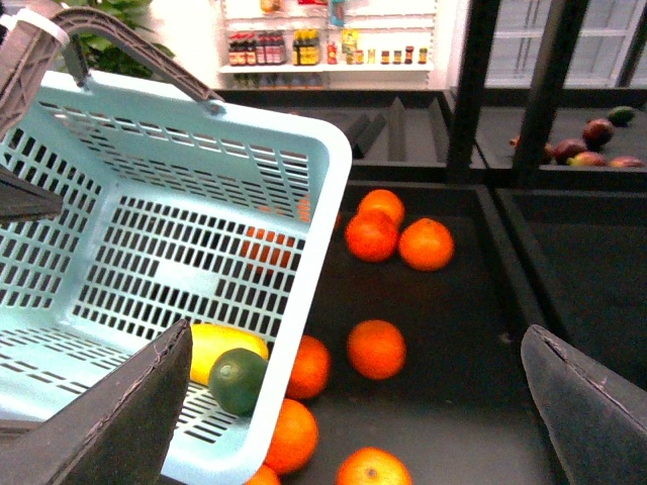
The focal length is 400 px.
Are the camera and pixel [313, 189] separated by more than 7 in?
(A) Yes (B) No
A
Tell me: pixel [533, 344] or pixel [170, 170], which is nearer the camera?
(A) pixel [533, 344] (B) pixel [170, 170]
A
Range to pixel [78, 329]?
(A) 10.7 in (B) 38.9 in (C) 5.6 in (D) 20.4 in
D
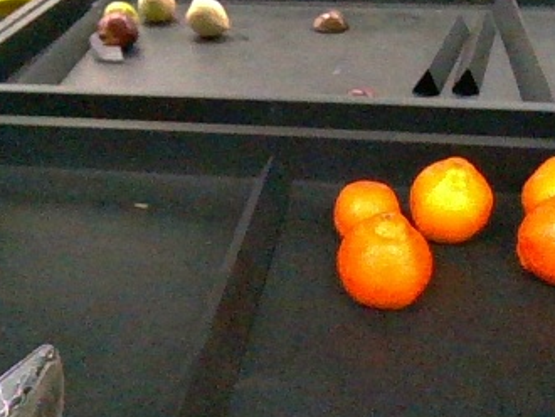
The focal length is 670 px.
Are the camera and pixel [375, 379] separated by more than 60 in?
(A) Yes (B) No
B
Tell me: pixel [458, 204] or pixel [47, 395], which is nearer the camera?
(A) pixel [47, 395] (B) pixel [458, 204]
A
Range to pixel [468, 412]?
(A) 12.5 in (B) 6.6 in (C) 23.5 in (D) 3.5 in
C
